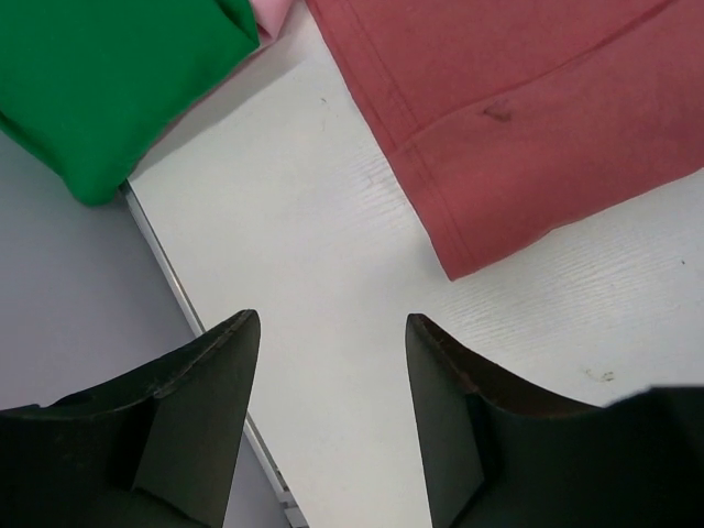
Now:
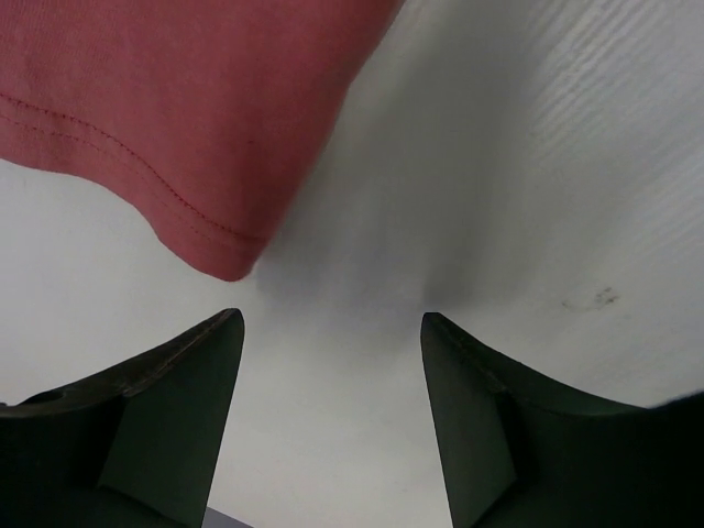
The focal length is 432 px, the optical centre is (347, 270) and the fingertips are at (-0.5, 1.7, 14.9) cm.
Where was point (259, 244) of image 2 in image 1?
[473, 265]
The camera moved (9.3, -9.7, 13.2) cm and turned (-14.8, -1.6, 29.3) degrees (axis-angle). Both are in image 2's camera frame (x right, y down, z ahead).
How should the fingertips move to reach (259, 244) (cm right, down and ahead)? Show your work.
Same point in image 1: (473, 265)
Lens distortion: small
Corrected for the turn = (473, 265) rotated by (14.8, 1.6, -29.3) degrees = (444, 85)
Shift in x = 444 - 259 = 185 px
Pixels from centre = 444 - 347 = 97 px
Depth = (focal length × move right - pixels from centre × move ahead) / shift = (432 × 9.3 - 97 × 13.2) / 185 = (4017.6 - 1280.4) / 185 = 2737.2 / 185 = 14.8 cm
Right of the camera = (x - centre x) × depth / focal length = (259 - 347) × 14.8 / 432 = -3.0 cm
Down from the camera = (y - centre y) × depth / focal length = (244 - 270) × 14.8 / 432 = -0.9 cm
Offset = (right, down, depth) - fingertips = (-3.0, -0.9, 14.8) - (-0.5, 1.7, 14.9) = (-2.5, -2.6, -0.1) cm
If I closed now, would that point be between the fingertips? no
